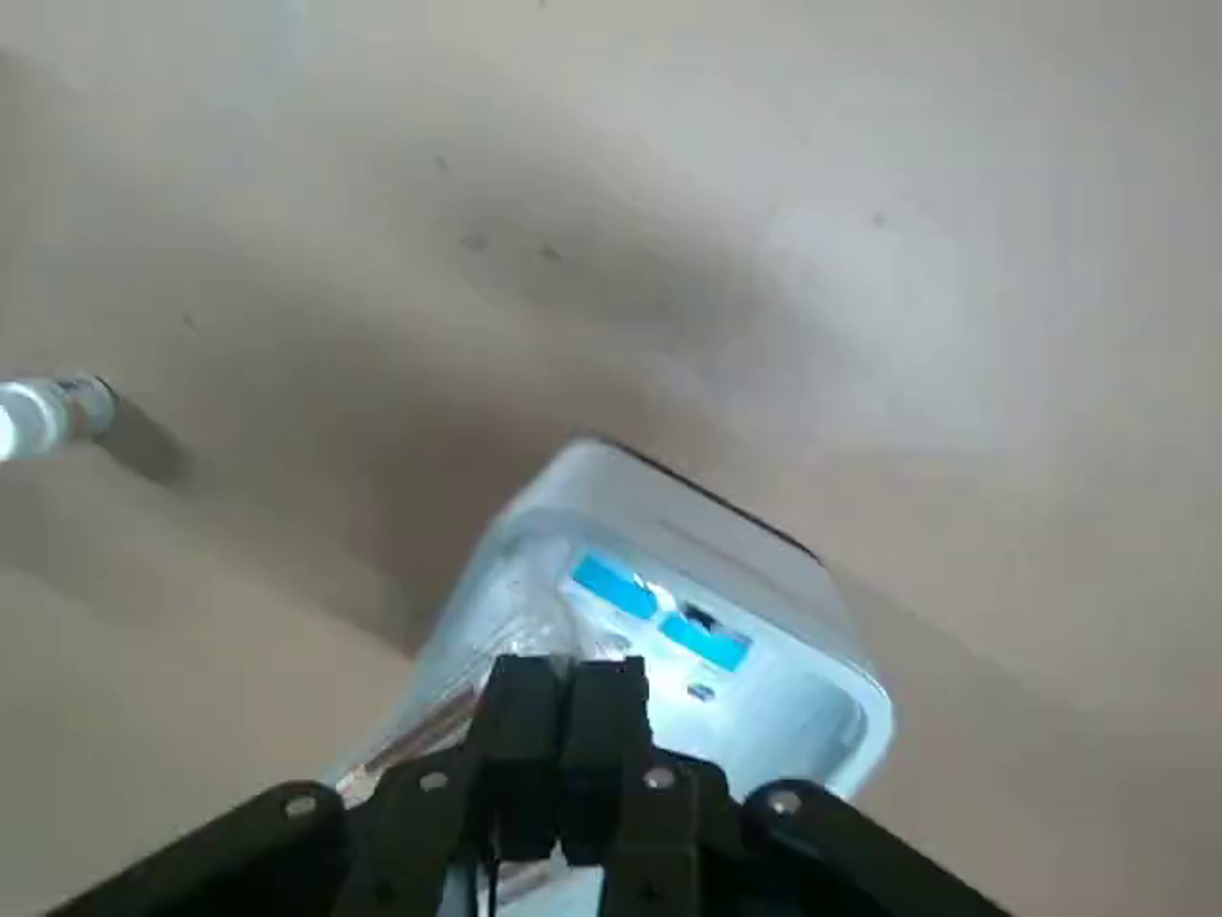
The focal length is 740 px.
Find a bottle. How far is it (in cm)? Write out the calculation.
Location: (48, 411)
Opposite edges: (53, 376), (59, 446)
Apparent size = sqrt((59 - 53)^2 + (446 - 376)^2) = 70 px
Real size: about 3.5 cm
Depth = focal length * real size / apparent size = 740 * 3.5 / 70 = 37.0 cm
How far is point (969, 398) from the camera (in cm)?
32.1
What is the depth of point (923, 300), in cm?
31.3
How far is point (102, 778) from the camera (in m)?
0.443
